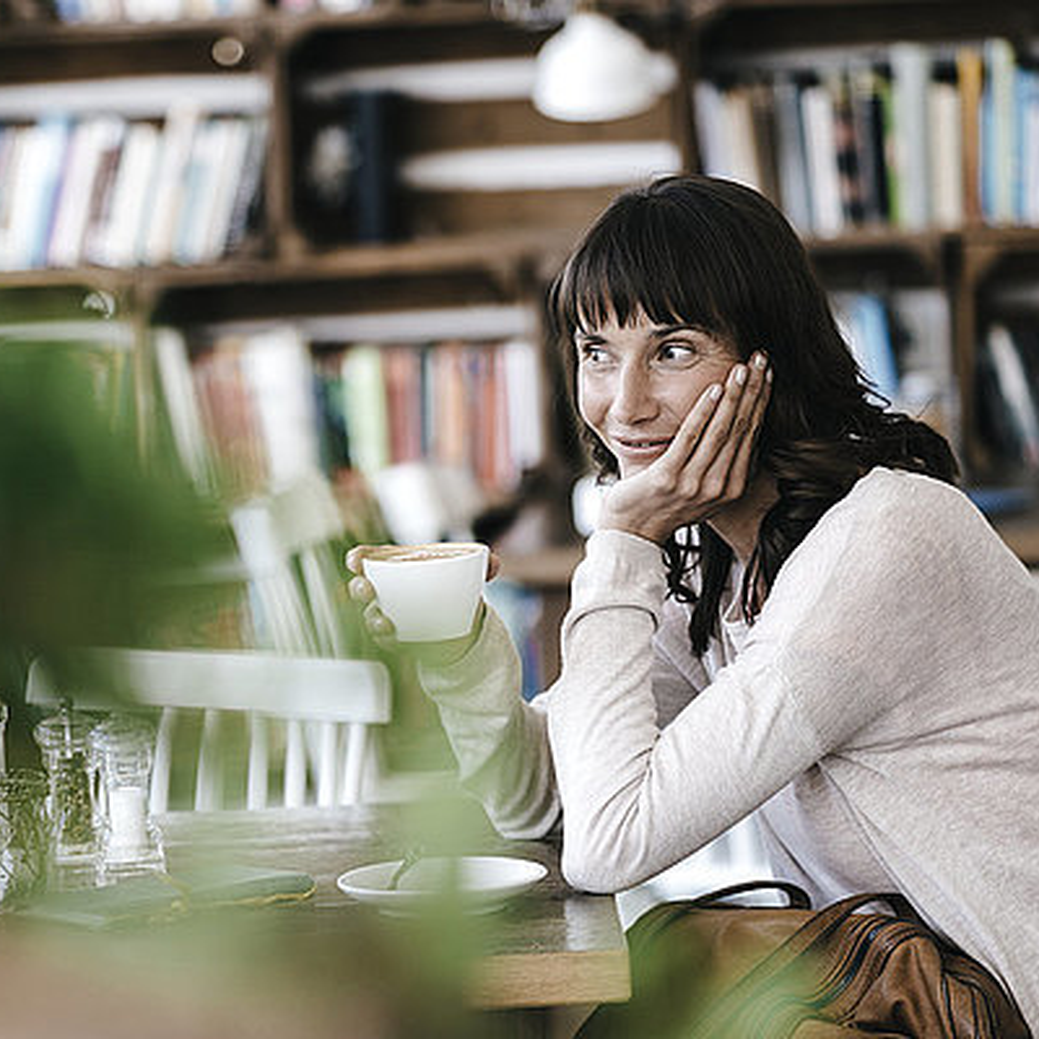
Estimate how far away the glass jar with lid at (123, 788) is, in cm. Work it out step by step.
Edges: (122, 714), (131, 876)
Actual size ≈ 10.6 cm
Apparent size = √((131 - 122)² + (876 - 714)²) = 162 px
Focal length ≈ 3550 px
Depth = focal length · actual size / apparent size = 3550 · 10.6 / 162 = 232.3 cm
